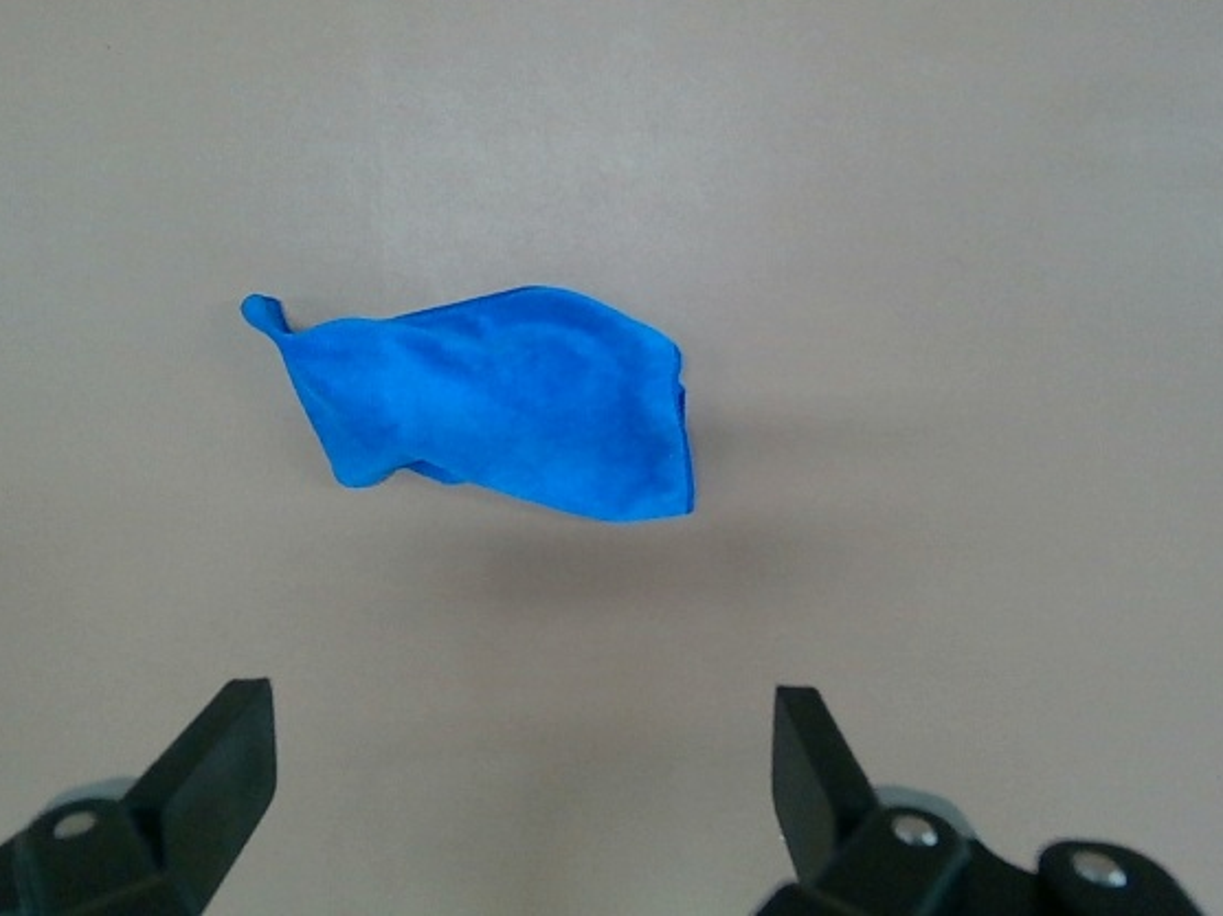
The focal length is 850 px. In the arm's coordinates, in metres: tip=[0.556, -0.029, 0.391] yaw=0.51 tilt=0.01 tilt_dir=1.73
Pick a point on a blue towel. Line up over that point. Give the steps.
Blue towel: pixel (534, 394)
Where the gripper would land: (562, 423)
Gap right in the image ≈ -0.017 m
Gap up in the image ≈ 0.019 m
Image right, in the arm's axes = (cos(yaw), sin(yaw)) = (cos(0.51), sin(0.51)) = (0.873, 0.488)
Image up, in the arm's axes = (-sin(yaw), cos(yaw)) = (-0.488, 0.873)
Move = gap right × image right + gap up × image up = -0.017 × (0.873, 0.488) + 0.019 × (-0.488, 0.873) = (-0.024, 0.008) m
Target = tip + move = (0.556, -0.029) + (-0.024, 0.008) = (0.532, -0.021) m
Distance to move = √((-0.024)² + 0.008²) = 0.025 m
Already lined up (within 0.02 m)? 0.025 ≥ 0.02, so no
